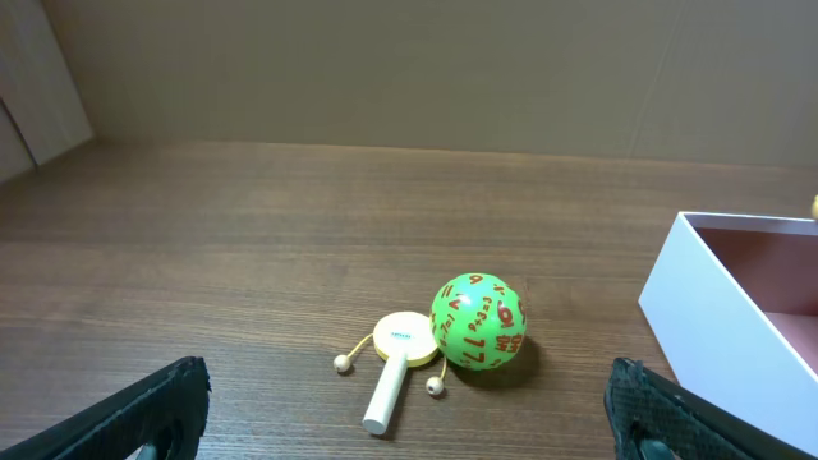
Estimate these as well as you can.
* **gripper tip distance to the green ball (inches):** 7
